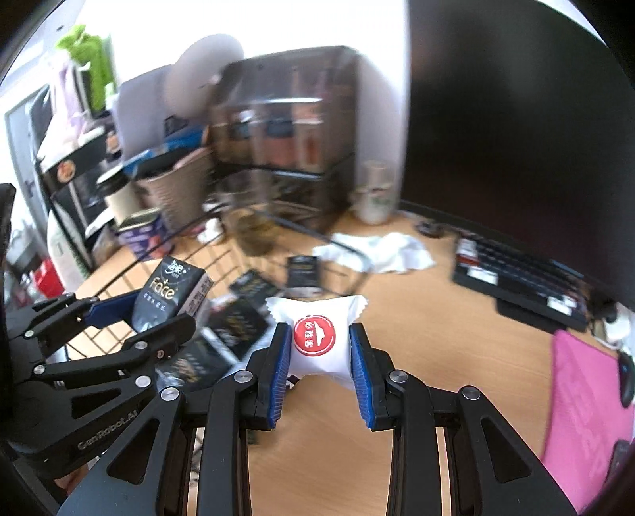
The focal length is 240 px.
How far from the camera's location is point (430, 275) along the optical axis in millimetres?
350

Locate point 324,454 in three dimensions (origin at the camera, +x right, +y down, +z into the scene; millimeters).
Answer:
(8, 181, 185)

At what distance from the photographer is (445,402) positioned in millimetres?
66

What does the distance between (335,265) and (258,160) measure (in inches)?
8.67

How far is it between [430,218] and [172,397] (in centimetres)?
31.9

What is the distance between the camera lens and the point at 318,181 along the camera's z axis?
0.36m

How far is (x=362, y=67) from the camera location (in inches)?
12.55

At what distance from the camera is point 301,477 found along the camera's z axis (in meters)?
0.17

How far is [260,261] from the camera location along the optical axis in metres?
0.39

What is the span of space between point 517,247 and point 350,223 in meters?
0.30

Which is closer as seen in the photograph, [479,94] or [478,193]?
[479,94]

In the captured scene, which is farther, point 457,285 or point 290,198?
point 290,198

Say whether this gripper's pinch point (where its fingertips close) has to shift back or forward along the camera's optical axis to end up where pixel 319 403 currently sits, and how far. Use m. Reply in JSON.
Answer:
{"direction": "forward", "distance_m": 0.097}

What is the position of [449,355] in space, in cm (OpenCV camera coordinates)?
(16.1, 10.8, 25.3)

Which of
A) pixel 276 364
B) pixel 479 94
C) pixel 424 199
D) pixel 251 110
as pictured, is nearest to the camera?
pixel 276 364

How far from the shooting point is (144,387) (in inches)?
2.78

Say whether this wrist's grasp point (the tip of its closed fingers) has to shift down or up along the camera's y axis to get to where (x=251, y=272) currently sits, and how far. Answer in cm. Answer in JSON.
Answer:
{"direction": "up", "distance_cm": 2.9}

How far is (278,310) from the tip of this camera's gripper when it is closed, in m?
0.03

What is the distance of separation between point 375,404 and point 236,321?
19.4 centimetres

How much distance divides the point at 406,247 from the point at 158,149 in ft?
1.73

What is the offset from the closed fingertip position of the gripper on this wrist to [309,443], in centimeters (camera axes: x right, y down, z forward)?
(-0.8, 13.6, 6.5)

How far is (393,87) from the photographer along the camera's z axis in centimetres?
32.0

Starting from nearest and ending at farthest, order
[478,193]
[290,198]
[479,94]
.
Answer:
1. [479,94]
2. [478,193]
3. [290,198]

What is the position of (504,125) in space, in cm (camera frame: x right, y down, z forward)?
(19.6, -14.7, 16.6)

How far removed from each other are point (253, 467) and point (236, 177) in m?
0.39

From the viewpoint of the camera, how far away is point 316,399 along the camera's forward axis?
0.754 ft

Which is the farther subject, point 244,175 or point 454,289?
point 244,175
